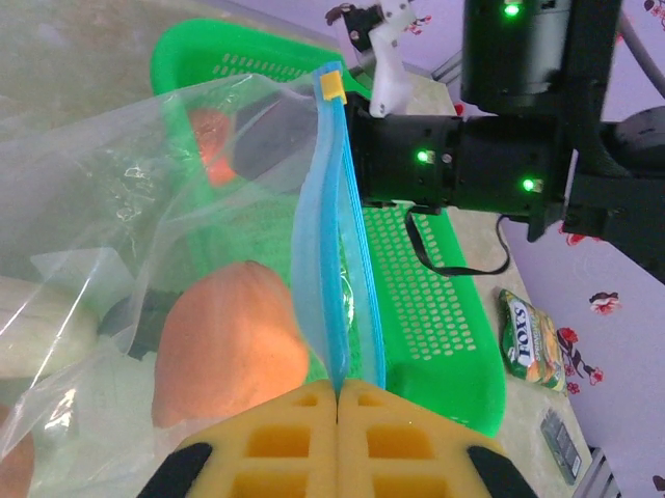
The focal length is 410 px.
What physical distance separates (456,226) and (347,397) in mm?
581

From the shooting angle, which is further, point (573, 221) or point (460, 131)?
point (460, 131)

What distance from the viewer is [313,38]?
0.563 metres

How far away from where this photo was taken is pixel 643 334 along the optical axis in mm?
633

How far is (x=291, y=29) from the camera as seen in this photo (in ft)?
1.765

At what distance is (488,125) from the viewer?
0.218 metres

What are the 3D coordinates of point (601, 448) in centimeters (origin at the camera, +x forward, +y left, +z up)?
(69.2, -46.0, -34.3)

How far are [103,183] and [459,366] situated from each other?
0.350m

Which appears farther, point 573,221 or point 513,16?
point 573,221

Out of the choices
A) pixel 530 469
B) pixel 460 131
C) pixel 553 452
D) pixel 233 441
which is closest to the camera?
pixel 233 441

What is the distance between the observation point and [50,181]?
0.269 meters

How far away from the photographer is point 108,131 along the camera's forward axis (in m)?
0.294

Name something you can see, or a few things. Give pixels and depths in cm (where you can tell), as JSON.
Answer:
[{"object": "zip-top bag", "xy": [114, 197], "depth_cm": 27.8}, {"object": "zipper", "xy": [335, 239]}]

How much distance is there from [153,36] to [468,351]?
427 mm

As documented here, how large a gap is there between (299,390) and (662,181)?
0.182 metres

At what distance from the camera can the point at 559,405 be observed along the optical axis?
0.651 meters

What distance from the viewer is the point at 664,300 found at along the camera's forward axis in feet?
2.005

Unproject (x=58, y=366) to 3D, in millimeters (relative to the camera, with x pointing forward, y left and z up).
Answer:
(224, 152, -66)
